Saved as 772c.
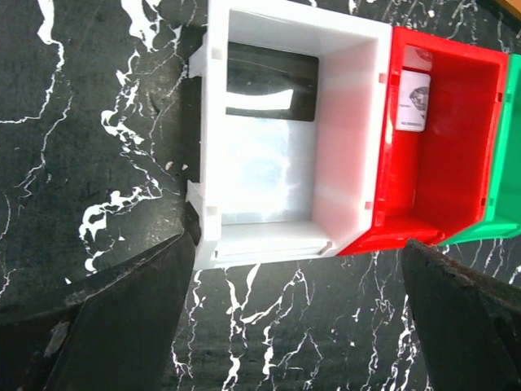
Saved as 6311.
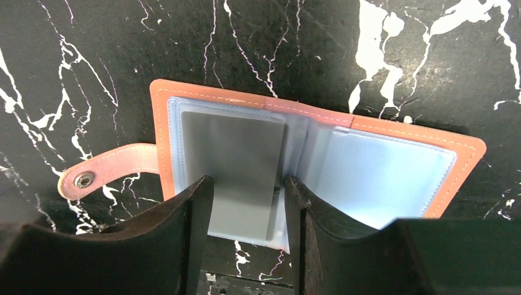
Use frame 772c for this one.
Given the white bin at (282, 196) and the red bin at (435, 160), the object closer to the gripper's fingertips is the white bin.
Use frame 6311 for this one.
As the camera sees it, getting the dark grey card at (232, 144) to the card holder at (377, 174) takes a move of 0.075 meters to the right, 0.016 meters down and 0.005 meters back.
